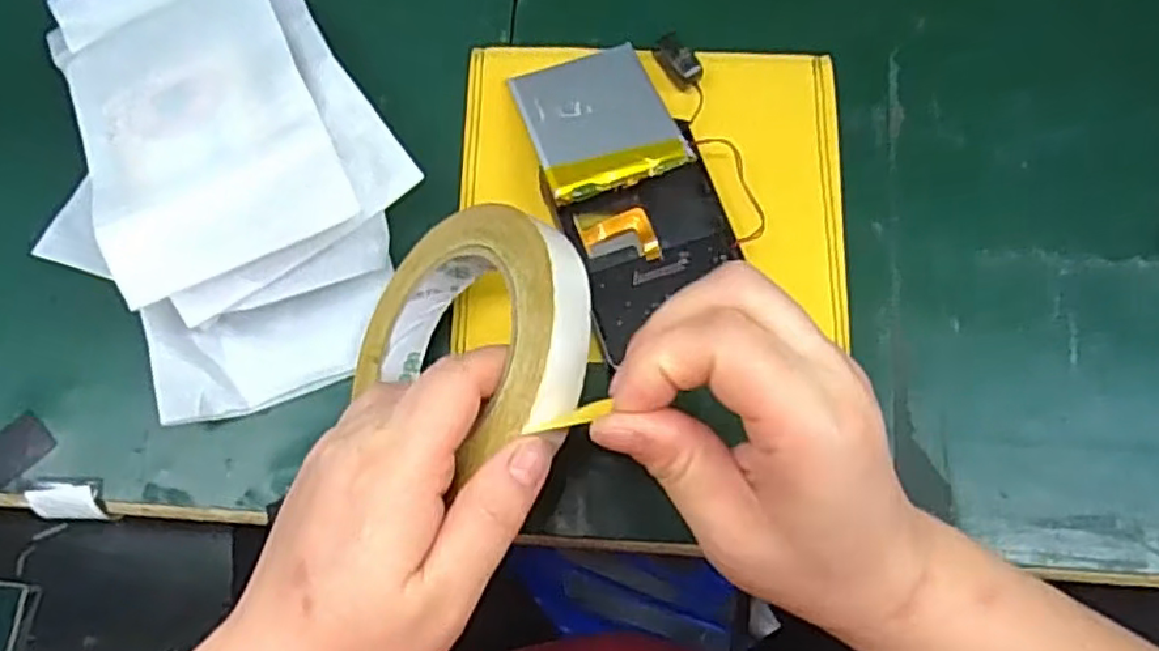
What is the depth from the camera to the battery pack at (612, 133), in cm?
37.0
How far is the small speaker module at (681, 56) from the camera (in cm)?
38.6
